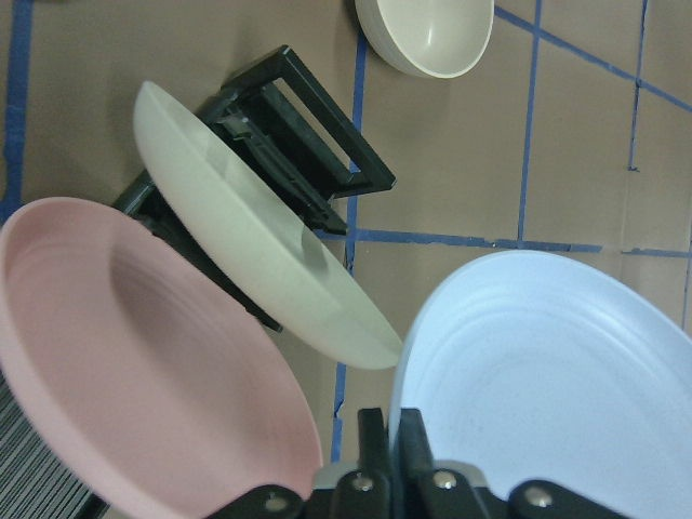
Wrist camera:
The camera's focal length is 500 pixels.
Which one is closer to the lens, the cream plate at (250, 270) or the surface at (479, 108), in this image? The cream plate at (250, 270)
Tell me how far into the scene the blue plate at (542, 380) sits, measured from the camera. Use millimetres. Approx. 206 mm
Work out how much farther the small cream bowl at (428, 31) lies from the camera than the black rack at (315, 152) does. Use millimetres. Approx. 104 mm
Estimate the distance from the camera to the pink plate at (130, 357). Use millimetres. Approx. 248 mm
